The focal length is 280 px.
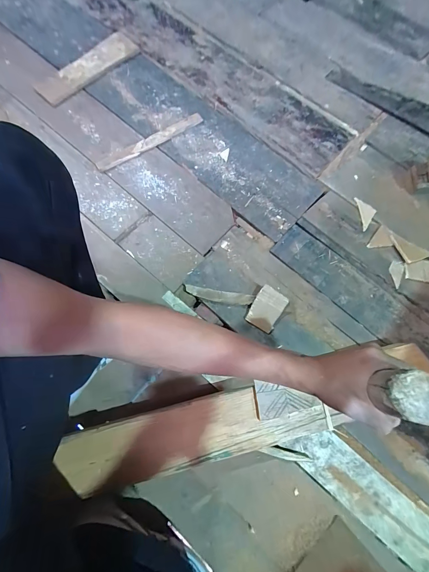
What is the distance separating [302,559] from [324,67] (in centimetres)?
109.1

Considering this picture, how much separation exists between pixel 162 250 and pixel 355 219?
1.491 feet

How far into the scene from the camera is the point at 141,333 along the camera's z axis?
29.9cm

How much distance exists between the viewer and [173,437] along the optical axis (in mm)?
462

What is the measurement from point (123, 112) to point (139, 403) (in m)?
0.703

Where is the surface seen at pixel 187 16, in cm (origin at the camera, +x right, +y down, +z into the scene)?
(-8.2, -81.7, 84.9)

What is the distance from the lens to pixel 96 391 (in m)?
0.549

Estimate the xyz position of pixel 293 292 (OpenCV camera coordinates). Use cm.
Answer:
(17.2, 1.4, 61.1)

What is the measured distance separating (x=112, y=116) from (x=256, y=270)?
54.9 cm

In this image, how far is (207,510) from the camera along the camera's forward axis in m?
0.499

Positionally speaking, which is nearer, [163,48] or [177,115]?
[177,115]

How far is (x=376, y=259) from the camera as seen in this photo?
0.630 m

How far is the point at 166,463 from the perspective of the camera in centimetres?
45.3

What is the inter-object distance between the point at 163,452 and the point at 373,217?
656 mm

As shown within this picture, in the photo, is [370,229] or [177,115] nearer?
[370,229]

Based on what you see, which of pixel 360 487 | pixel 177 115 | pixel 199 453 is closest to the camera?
pixel 199 453

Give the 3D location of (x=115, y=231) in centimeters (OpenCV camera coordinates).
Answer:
(-22.4, -12.2, 63.1)

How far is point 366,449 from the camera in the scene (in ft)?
1.733

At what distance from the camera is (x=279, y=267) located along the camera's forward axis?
624mm

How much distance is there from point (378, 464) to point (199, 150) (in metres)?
0.771

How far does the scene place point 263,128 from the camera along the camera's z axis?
72.4cm

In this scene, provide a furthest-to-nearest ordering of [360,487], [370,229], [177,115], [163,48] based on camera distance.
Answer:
[163,48] > [177,115] > [370,229] > [360,487]

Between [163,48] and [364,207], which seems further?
[163,48]
